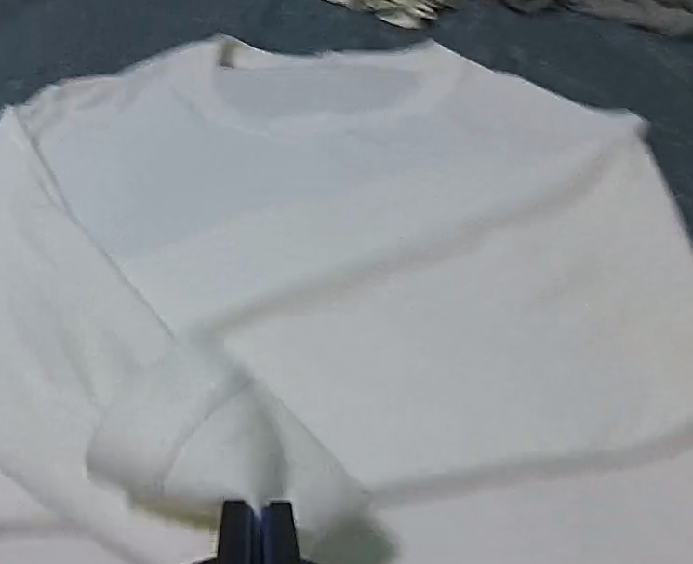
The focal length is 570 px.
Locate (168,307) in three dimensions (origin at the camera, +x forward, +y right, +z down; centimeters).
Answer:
(23.1, -7.4, 1.0)

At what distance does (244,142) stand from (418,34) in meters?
0.222

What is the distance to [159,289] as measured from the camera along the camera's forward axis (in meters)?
0.240

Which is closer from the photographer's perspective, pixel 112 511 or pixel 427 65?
pixel 112 511

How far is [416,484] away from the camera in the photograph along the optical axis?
0.573 ft

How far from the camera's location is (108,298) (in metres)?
0.238

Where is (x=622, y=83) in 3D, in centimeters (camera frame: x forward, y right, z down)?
(39.2, 22.0, -16.1)

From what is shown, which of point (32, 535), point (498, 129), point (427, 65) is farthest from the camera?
point (427, 65)

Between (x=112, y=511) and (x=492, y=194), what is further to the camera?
(x=492, y=194)

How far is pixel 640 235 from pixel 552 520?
0.156 meters

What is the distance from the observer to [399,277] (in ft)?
0.783

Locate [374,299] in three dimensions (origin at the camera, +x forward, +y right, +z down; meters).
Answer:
(0.231, 0.011, 0.007)

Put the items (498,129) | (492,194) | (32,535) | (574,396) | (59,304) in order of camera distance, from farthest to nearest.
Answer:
1. (498,129)
2. (492,194)
3. (59,304)
4. (574,396)
5. (32,535)

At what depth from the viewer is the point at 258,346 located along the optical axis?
0.216 metres

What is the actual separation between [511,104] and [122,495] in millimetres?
306

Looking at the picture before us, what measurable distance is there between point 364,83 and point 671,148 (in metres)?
0.209

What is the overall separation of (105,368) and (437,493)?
0.136 metres

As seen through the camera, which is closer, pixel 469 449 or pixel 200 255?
pixel 469 449

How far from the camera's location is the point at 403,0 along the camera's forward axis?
47.7 cm

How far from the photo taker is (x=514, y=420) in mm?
190

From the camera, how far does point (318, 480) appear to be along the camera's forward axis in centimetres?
15.0

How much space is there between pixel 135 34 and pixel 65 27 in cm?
13.0

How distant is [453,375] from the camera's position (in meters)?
0.204
